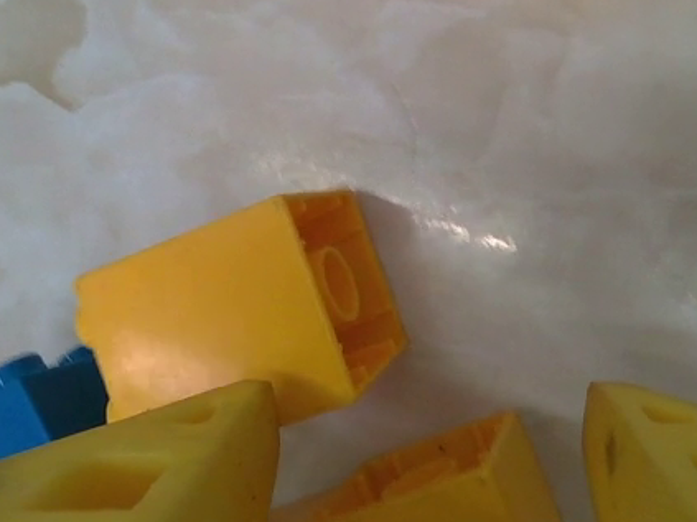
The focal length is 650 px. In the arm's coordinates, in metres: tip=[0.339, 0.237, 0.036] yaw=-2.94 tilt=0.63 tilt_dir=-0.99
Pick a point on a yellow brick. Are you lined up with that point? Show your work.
Yellow brick: at (414, 511)
Spot straight below the gripper: (469, 381)
Gap right in the image ~ 0.000 m
Gap up in the image ~ -0.009 m
Image right, in the arm's axes = (cos(yaw), sin(yaw)) = (cos(-2.94), sin(-2.94)) = (-0.980, -0.200)
Image up, in the arm's axes = (-sin(yaw), cos(yaw)) = (0.200, -0.980)
Move = gap right * image right + gap up * image up = 0.000 * (-0.980, -0.200) + (-0.009) * (0.200, -0.980) = (-0.002, 0.009) m
New position = tip + move = (0.339, 0.237) + (-0.002, 0.009) = (0.337, 0.246) m
Distance to move = sqrt((-0.002)**2 + 0.009**2) = 0.009 m
Lined up (within 0.02 m)? 0.009 < 0.02, so yes
